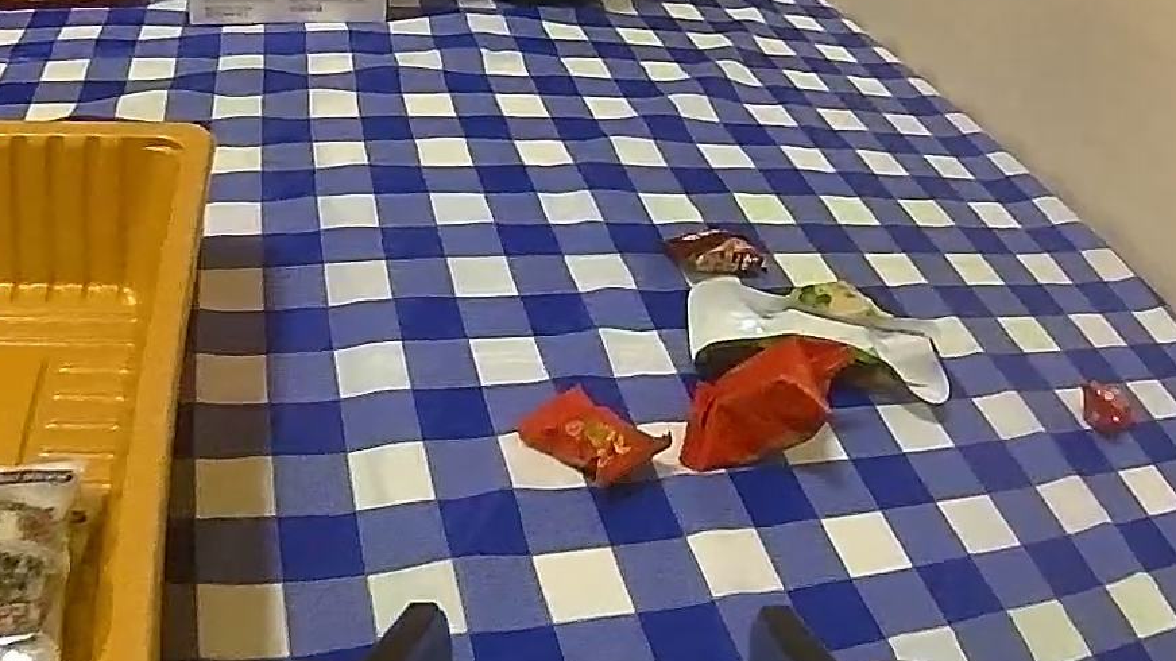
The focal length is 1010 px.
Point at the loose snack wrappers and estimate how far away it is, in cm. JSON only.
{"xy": [768, 364], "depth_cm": 37.0}
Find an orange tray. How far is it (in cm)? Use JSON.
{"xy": [167, 391], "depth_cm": 26.8}
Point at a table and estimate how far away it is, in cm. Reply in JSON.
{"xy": [579, 553], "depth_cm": 33.5}
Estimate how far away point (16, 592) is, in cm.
24.8
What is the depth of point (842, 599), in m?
0.34
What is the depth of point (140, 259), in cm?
38.6
